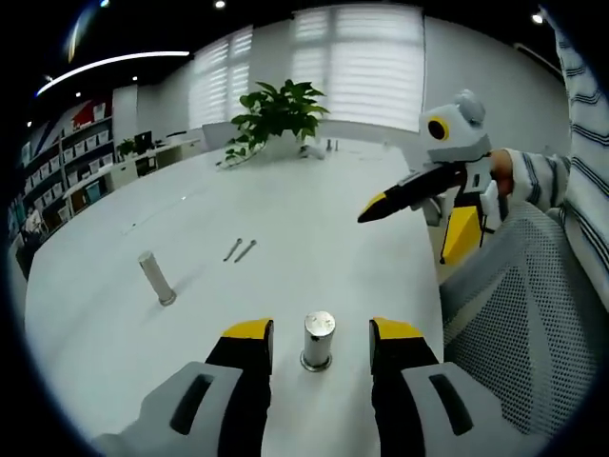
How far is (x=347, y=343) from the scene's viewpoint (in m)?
0.168

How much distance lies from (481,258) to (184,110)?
479.3cm

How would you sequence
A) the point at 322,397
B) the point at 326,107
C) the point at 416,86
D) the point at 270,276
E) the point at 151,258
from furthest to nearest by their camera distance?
the point at 326,107 > the point at 416,86 > the point at 270,276 > the point at 151,258 > the point at 322,397

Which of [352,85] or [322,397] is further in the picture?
[352,85]

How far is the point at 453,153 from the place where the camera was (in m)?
0.170

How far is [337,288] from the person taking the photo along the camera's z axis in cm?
22.9

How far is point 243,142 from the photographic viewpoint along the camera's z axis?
0.701m

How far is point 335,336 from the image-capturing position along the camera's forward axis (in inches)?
6.85

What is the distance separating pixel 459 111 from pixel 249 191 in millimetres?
459

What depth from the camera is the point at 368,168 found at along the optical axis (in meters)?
0.761

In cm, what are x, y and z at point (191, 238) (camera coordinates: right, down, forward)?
(-21.2, 0.8, 29.4)

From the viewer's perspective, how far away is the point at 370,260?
27.4 cm

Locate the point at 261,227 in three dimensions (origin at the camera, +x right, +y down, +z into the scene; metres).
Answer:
(-0.096, -0.011, 0.334)

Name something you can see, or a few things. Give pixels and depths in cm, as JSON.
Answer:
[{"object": "pin", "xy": [318, 338], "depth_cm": 11.2}, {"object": "tabletop", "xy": [285, 214], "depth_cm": 37.7}]

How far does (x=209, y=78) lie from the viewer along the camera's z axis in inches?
94.84

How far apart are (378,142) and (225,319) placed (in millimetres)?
2370

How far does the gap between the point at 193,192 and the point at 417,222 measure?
22.02 inches

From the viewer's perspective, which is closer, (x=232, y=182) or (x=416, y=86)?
(x=232, y=182)
